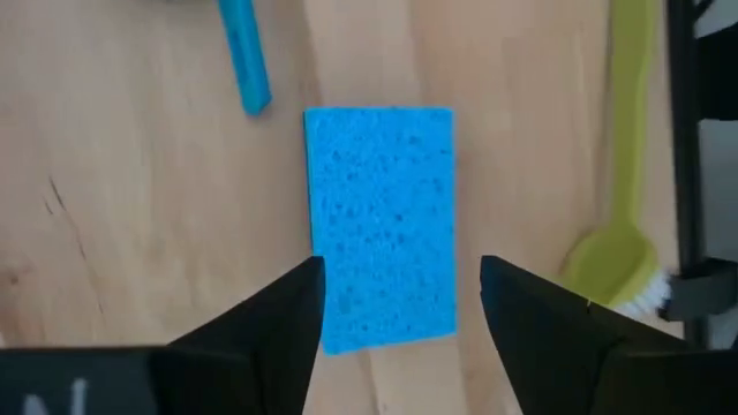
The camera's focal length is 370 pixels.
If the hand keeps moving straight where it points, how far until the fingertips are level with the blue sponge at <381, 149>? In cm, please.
5.9 centimeters.
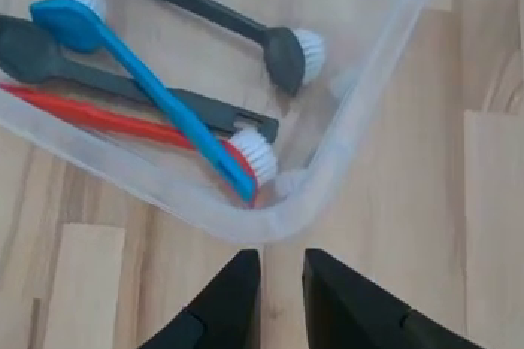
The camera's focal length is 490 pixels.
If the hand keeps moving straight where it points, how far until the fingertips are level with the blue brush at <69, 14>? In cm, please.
23.7 centimeters.
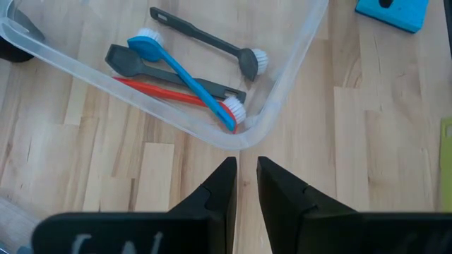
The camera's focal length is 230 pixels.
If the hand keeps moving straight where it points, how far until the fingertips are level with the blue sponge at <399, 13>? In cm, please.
30.9 centimeters.
